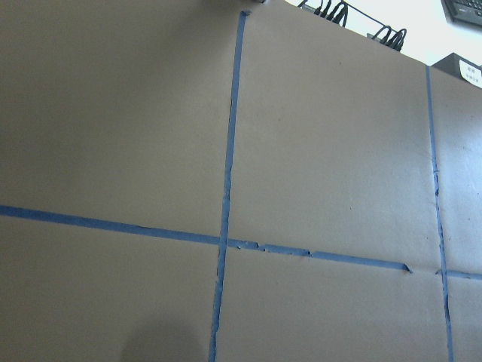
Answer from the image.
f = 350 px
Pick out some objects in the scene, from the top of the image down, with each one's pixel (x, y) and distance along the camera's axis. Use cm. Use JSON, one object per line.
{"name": "black cable", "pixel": [396, 43], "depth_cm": 74.7}
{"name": "gray box", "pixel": [449, 65], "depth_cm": 80.9}

